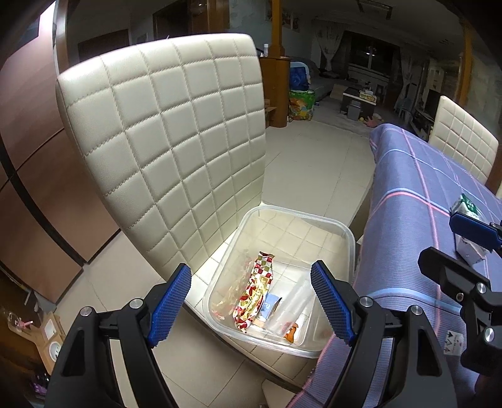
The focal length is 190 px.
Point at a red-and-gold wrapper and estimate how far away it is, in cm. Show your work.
Location: (256, 289)
Opposite edges: (245, 287), (266, 296)
Span in pixels = sqrt((266 - 245)^2 + (296 - 287)^2) = 23 px
True span: about 5.1 cm
Distance from the camera = focal length * true span / span in pixels = 190 * 5.1 / 23 = 42.1 cm
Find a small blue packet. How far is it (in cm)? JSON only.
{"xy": [270, 309], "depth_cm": 39.1}
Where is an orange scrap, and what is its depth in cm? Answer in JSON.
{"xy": [290, 335], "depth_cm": 35.6}
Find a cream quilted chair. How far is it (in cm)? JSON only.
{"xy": [176, 141], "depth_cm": 27.7}
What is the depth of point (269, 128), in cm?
213.8
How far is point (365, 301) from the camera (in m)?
0.069
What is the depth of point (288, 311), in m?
0.399
